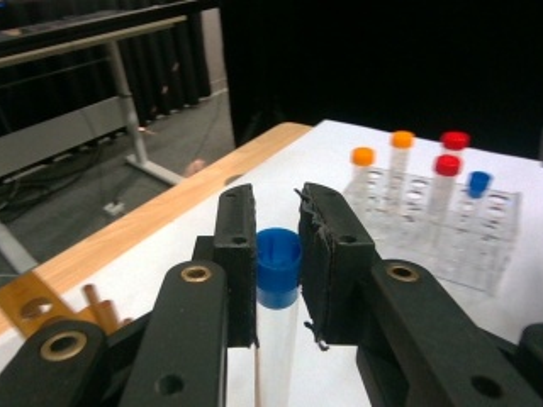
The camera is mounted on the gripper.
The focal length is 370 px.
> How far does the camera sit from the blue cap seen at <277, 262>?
9.5 centimeters
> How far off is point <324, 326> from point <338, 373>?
25.0 centimeters
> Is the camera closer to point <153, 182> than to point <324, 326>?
no
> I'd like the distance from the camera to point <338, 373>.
30.3 centimeters
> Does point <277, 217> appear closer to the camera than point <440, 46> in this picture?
yes
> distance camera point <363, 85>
128.2 centimeters
